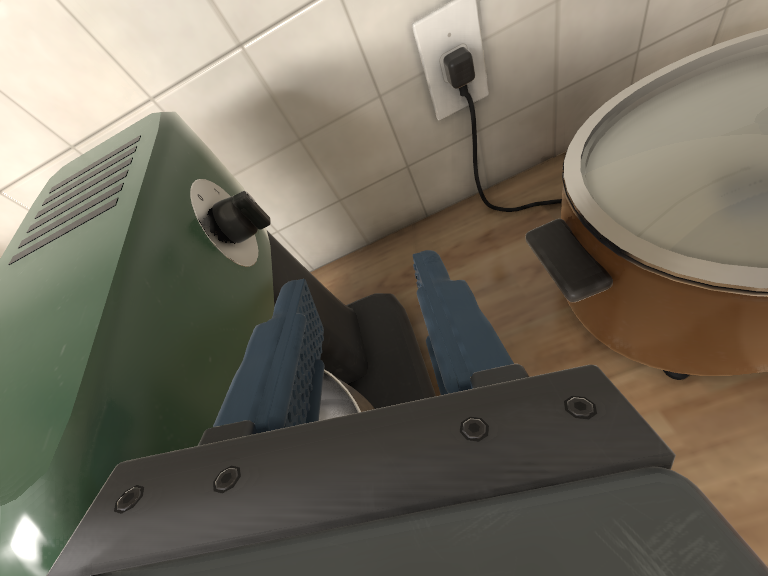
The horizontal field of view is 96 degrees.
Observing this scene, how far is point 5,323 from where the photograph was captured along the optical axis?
16.8 cm

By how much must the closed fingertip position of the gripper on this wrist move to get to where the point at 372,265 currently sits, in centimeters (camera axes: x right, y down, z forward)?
(-1.1, -3.9, 41.8)

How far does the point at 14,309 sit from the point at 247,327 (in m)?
0.11

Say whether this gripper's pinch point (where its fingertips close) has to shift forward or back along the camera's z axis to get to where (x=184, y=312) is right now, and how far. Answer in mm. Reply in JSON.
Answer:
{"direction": "forward", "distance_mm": 23}

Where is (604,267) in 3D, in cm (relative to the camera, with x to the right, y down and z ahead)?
(17.6, -1.6, 27.9)

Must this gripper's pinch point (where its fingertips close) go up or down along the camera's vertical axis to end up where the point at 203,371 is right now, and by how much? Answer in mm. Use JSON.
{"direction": "down", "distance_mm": 39}

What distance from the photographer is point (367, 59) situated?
1.247ft

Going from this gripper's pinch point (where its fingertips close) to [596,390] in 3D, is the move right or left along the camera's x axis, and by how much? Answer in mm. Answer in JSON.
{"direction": "right", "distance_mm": 44}

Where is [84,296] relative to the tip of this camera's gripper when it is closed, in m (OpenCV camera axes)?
(-0.124, 0.001, 0.000)

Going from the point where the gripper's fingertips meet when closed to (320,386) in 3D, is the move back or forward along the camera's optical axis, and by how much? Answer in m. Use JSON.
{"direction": "back", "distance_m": 0.029}

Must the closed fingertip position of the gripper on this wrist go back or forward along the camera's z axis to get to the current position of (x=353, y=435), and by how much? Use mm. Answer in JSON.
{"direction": "back", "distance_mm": 91}

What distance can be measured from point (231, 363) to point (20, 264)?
0.14m

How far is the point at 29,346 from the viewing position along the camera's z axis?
0.489 feet

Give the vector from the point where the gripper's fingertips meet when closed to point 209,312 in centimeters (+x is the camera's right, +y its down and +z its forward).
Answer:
(-8.9, 1.1, 4.1)

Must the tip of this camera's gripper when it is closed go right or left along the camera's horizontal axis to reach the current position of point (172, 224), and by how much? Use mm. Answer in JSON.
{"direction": "left", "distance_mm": 111}

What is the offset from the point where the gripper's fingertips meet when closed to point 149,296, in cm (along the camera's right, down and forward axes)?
(-9.9, 0.2, 0.6)

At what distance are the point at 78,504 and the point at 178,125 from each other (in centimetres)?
23.9

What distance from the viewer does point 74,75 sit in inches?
13.04

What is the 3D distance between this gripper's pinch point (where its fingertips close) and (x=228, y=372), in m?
0.09

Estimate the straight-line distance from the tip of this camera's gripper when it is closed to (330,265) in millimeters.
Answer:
464
